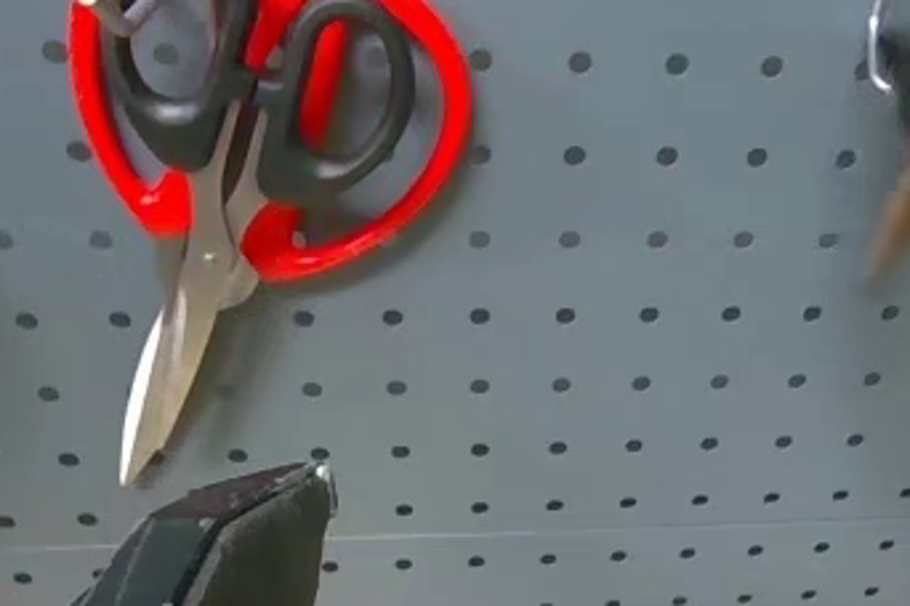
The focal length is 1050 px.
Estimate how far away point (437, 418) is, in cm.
31.3
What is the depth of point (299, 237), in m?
0.267
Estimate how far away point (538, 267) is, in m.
0.286
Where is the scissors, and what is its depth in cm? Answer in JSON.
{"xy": [235, 139], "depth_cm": 23.1}
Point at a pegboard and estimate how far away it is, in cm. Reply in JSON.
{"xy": [655, 455], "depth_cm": 33.4}
